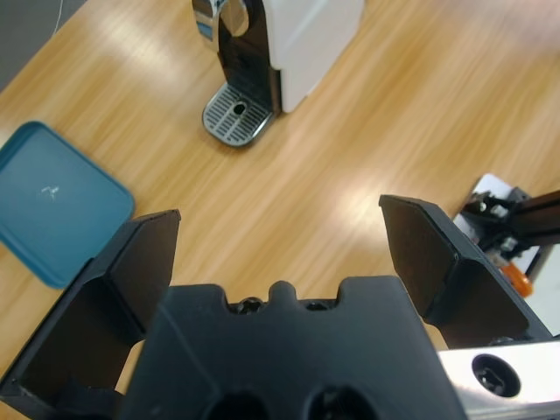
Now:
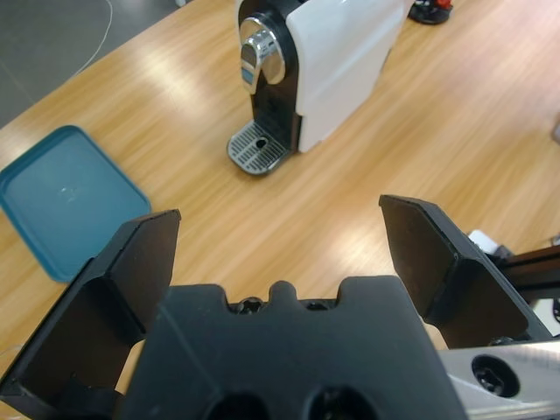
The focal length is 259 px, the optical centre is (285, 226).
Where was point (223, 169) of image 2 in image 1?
[203, 144]
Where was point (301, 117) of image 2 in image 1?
[279, 71]
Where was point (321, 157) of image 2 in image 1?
[309, 114]
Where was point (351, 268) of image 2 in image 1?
[354, 233]
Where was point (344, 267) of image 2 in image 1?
[347, 233]
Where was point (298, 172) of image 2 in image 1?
[286, 136]
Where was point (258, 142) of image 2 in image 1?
[236, 108]
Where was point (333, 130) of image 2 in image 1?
[319, 81]
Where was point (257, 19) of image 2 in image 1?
out of view
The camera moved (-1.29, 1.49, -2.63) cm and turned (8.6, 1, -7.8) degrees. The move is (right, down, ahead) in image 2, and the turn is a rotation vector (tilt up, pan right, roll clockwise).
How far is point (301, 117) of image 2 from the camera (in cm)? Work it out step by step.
Match in image 1: (279, 71)
Lens distortion: small
Corrected for the turn = (279, 71) rotated by (-8.6, -1, 7.8) degrees = (292, 120)
Disparity in x = 292 - 301 = -9 px, too small to triangulate
Depth ≈ 34.3 cm
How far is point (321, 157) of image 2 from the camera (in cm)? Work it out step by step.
Match in image 1: (309, 114)
Lens distortion: small
Corrected for the turn = (309, 114) rotated by (-8.6, -1, 7.8) degrees = (315, 161)
Disparity in x = 315 - 321 = -6 px, too small to triangulate
Depth ≈ 43.2 cm
